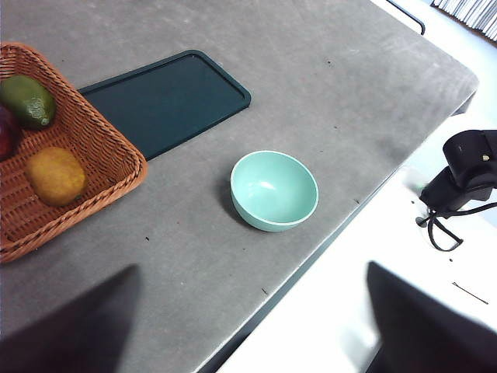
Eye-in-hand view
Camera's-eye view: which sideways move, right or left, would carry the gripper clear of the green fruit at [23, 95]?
right
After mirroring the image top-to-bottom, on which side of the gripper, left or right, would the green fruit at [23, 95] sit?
left
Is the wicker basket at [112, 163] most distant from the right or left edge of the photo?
right
